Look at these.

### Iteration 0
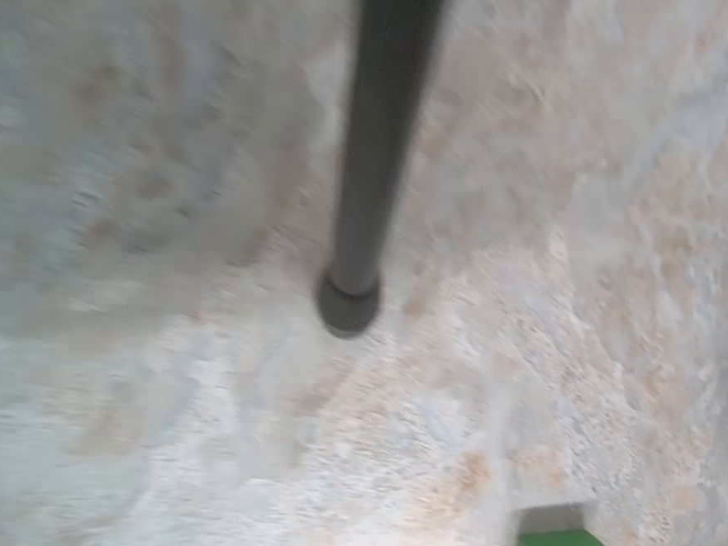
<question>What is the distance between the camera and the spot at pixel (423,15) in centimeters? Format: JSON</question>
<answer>{"answer_cm": 7.9}</answer>
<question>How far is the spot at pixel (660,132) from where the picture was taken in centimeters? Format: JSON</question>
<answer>{"answer_cm": 18.5}</answer>

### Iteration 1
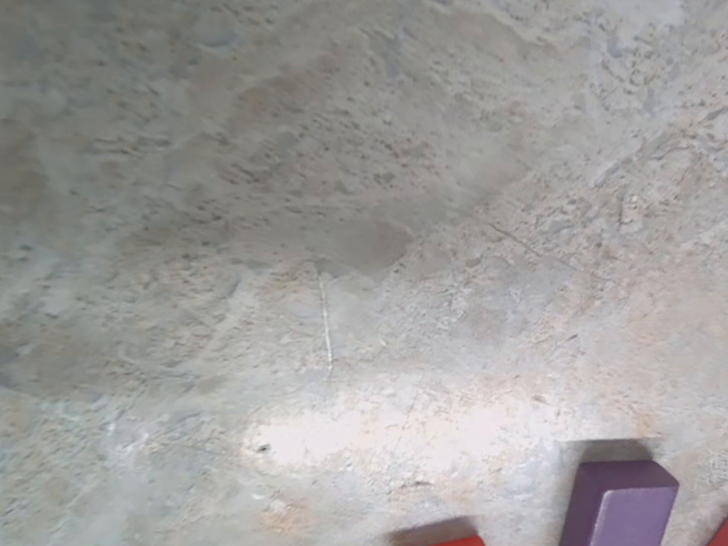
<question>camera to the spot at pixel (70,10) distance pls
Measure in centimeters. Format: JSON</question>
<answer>{"answer_cm": 11.9}</answer>
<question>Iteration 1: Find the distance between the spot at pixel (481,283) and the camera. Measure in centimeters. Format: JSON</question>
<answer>{"answer_cm": 14.2}</answer>

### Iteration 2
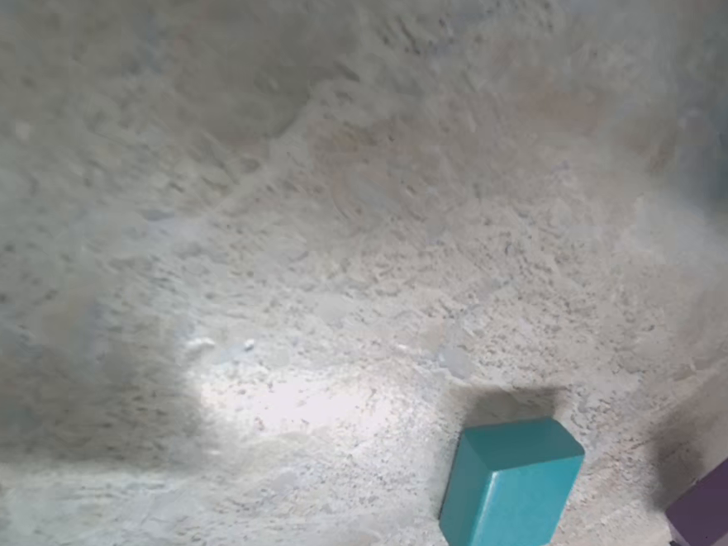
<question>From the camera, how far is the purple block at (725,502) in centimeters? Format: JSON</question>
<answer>{"answer_cm": 15.6}</answer>
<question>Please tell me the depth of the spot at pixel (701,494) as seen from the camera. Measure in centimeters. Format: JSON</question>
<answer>{"answer_cm": 16.0}</answer>

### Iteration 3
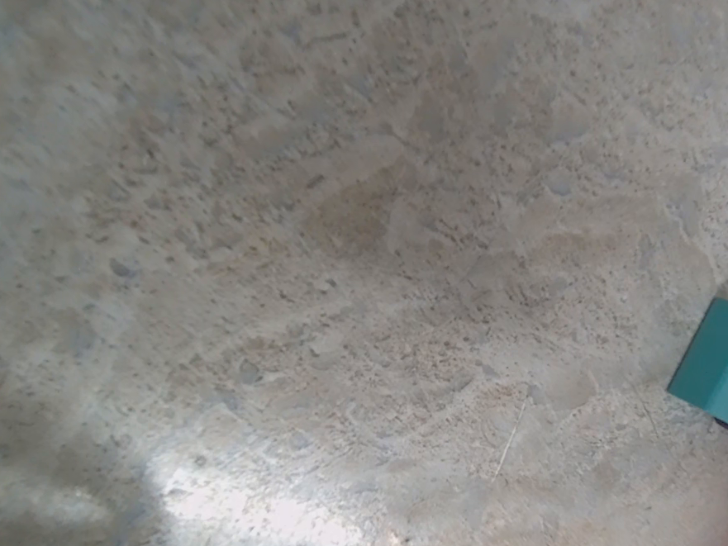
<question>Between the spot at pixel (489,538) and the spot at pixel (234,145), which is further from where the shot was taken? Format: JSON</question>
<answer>{"answer": "spot at pixel (489,538)"}</answer>

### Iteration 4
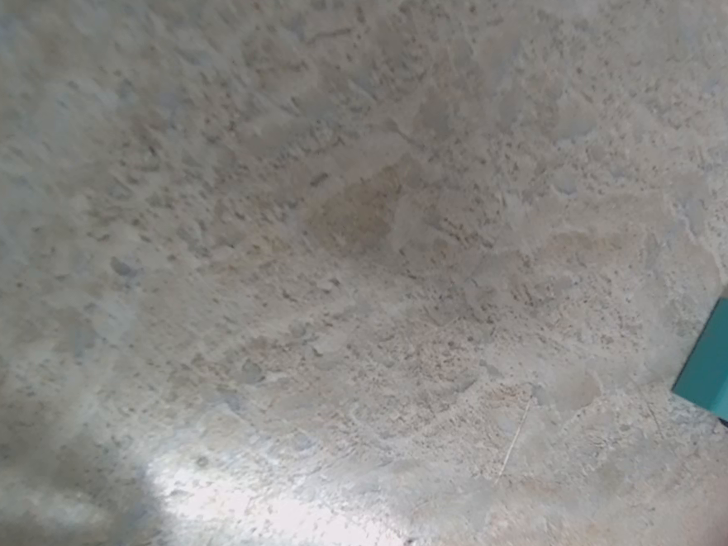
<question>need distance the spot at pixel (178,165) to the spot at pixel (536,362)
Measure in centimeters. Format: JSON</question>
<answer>{"answer_cm": 8.6}</answer>

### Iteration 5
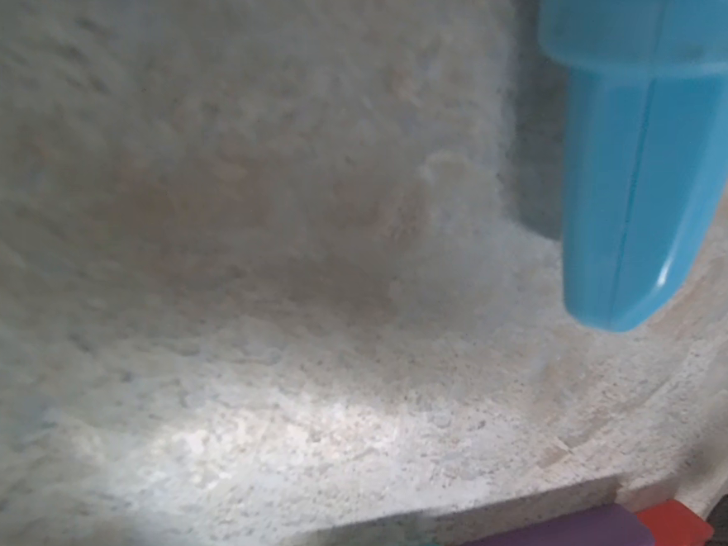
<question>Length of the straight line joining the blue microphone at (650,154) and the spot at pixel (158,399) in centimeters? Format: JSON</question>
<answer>{"answer_cm": 7.0}</answer>
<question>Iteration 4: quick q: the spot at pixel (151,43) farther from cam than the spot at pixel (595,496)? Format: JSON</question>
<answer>{"answer": false}</answer>
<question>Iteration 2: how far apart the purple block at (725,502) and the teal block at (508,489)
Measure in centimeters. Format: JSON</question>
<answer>{"answer_cm": 9.3}</answer>
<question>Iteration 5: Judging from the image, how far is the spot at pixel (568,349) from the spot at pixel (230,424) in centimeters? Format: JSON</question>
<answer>{"answer_cm": 6.5}</answer>
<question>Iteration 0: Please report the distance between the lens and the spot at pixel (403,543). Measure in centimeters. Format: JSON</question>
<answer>{"answer_cm": 17.4}</answer>
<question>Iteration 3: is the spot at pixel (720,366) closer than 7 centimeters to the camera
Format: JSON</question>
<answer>{"answer": false}</answer>
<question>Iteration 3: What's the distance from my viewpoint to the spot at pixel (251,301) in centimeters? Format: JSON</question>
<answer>{"answer_cm": 10.7}</answer>
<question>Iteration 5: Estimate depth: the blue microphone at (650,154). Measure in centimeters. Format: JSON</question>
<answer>{"answer_cm": 6.7}</answer>
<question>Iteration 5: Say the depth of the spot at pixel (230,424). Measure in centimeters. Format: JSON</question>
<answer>{"answer_cm": 8.2}</answer>
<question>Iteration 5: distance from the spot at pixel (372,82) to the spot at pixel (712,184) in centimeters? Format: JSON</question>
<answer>{"answer_cm": 4.4}</answer>
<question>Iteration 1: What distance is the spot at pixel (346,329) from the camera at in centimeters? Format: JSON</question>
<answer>{"answer_cm": 14.0}</answer>
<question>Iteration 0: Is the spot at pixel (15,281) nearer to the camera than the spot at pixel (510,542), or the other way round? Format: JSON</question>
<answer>{"answer": "spot at pixel (15,281)"}</answer>
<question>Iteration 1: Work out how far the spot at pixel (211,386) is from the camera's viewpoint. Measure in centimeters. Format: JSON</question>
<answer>{"answer_cm": 13.8}</answer>
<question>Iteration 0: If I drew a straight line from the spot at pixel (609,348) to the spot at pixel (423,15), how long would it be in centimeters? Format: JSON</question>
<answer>{"answer_cm": 14.3}</answer>
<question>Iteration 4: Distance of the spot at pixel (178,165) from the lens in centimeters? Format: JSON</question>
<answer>{"answer_cm": 9.7}</answer>
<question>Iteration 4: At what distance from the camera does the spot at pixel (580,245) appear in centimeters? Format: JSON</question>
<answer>{"answer_cm": 12.8}</answer>
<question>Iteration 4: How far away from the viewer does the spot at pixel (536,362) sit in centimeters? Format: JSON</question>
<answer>{"answer_cm": 13.1}</answer>
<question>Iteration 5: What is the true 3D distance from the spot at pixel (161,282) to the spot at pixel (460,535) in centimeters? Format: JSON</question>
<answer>{"answer_cm": 8.1}</answer>
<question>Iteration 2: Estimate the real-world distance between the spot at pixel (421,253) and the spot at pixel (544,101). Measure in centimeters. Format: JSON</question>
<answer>{"answer_cm": 3.4}</answer>
